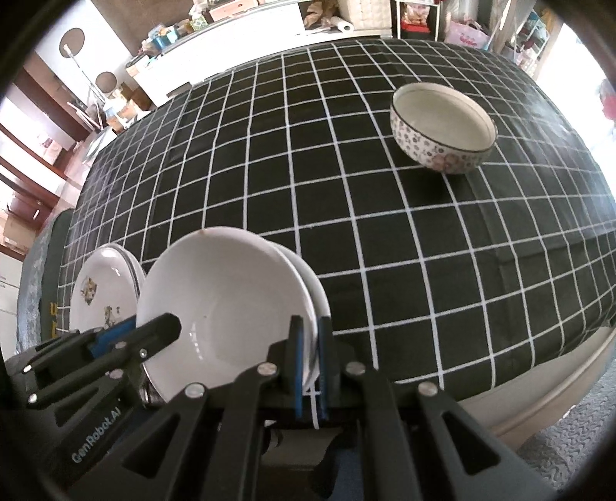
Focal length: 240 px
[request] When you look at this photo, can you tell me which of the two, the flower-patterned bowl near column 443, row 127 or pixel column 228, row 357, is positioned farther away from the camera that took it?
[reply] The flower-patterned bowl near column 443, row 127.
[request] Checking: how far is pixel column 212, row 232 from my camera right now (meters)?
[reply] 0.124 m.
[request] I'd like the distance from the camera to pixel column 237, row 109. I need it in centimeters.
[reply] 28.5 cm.
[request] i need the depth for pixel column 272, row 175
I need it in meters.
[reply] 0.231 m.
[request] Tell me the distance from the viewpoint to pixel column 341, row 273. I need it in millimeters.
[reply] 189 mm.
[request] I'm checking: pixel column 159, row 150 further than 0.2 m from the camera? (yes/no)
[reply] Yes.
